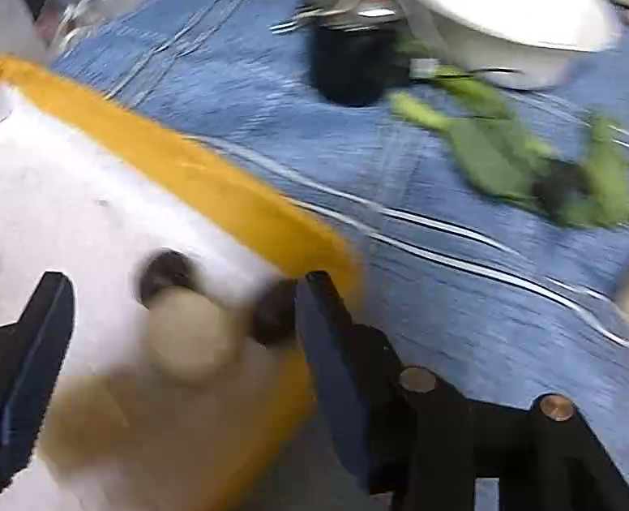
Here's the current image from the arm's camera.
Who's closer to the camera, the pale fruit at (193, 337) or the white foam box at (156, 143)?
I'd say the pale fruit.
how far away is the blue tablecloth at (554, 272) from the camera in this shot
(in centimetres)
Looks like 21.9 centimetres.
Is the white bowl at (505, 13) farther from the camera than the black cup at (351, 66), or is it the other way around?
Probably the white bowl.
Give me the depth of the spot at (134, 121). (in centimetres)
The camera is 20.0 centimetres from the spot at (134, 121).
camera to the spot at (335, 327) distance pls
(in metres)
Roughly 0.099 metres from the viewpoint.
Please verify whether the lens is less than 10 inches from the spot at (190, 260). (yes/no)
yes
